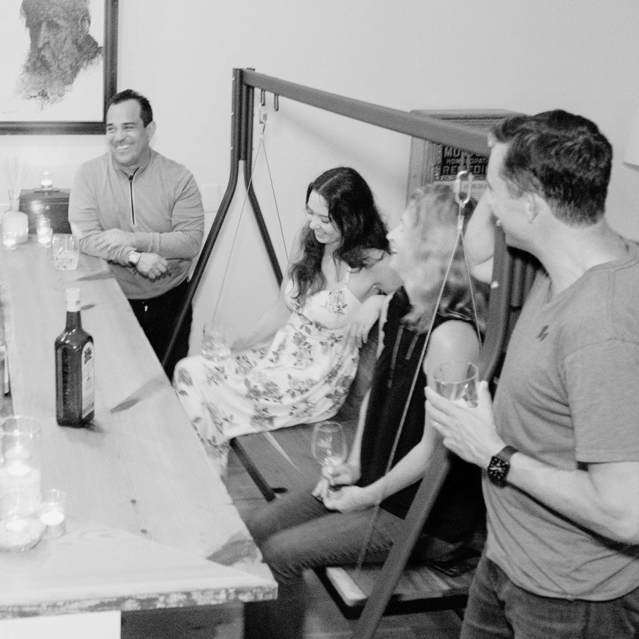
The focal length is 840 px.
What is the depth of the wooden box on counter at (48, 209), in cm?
337.3
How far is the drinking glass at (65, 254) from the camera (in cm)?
287.1
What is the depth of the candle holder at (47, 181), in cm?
349.4
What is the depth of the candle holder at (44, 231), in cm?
318.8
